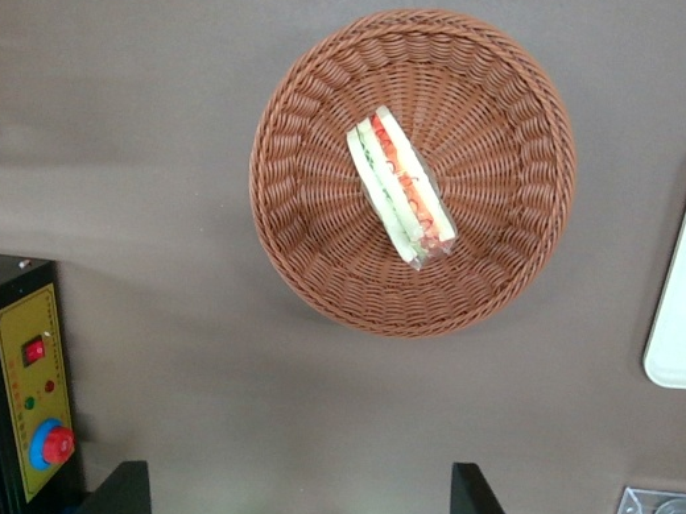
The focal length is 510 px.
From where this photo was taken, how far away is the sandwich at column 401, row 190?
=> Its depth is about 42.5 cm.
Still short of the round reddish-brown basket at column 314, row 233 after the jaws advance 80 cm straight ahead? Write 1 for yes and 0 for no.
=> 0
How much lateral travel brings the tool tip in line with the sandwich at column 401, row 190?
=> Roughly 6.3 cm to the right.
Is the pointing axis of your fingers within 4 cm of the round reddish-brown basket at column 314, row 233? Write 1 for yes and 0 for no.
=> 0
